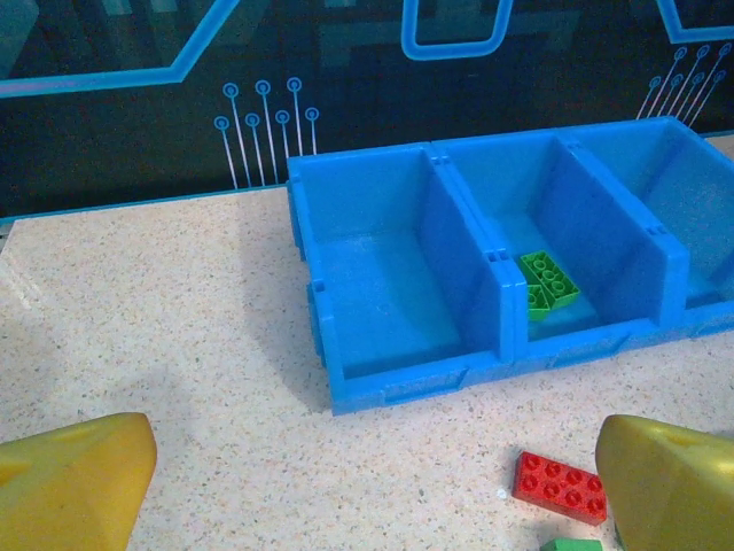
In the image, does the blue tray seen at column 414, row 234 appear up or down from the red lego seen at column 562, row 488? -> up
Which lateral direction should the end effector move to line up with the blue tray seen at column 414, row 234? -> right
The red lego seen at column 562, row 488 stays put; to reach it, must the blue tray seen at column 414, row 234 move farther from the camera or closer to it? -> closer
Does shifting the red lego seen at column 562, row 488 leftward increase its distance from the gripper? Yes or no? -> no
